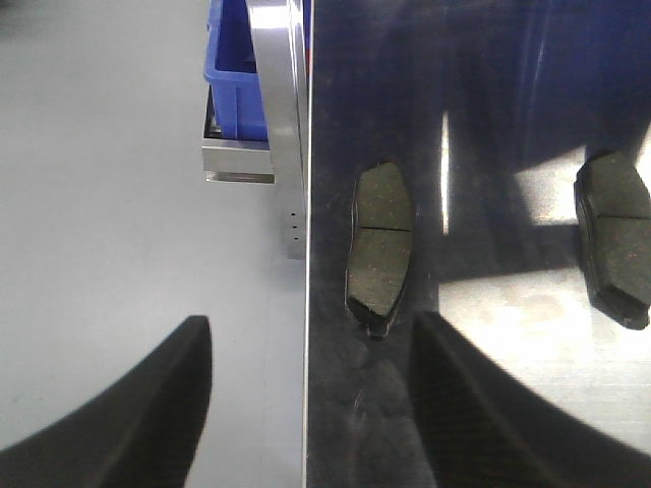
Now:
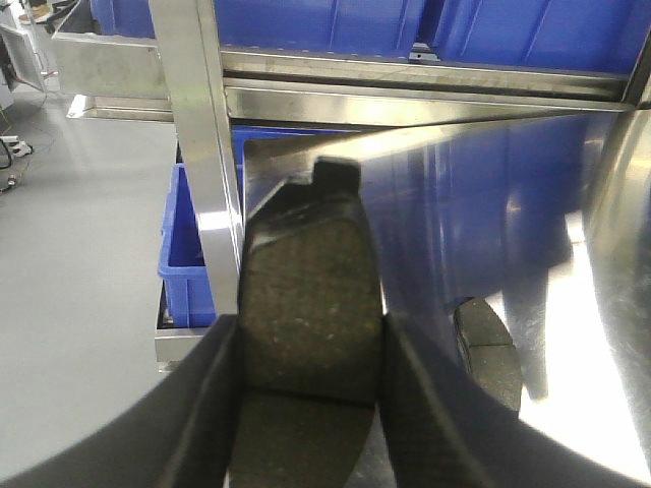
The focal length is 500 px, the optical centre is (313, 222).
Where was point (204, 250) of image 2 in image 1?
[257, 54]
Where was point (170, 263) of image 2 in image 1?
[217, 66]
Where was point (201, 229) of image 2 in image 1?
[254, 27]
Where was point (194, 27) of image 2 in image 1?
out of view
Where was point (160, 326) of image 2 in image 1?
[207, 135]
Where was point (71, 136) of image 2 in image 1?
out of view
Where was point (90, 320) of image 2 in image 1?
[136, 118]
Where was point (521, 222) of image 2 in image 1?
out of view
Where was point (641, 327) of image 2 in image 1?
out of view
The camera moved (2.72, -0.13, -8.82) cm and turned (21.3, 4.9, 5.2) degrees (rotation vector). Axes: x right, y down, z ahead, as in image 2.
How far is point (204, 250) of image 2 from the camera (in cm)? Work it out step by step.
Match in image 1: (257, 54)
Lens distortion: small
Corrected for the turn = (257, 54) rotated by (-21.3, -4.9, -5.2) degrees = (210, 252)
Disparity in x = 210 - 204 = 6 px, too small to triangulate
Estimated depth ≈ 73.0 cm
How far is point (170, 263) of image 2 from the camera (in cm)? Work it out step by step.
Match in image 1: (217, 66)
Lens distortion: small
Corrected for the turn = (217, 66) rotated by (-21.3, -4.9, -5.2) degrees = (171, 266)
Disparity in y = 266 - 263 = 3 px, too small to triangulate
Estimated depth ≈ 88.2 cm
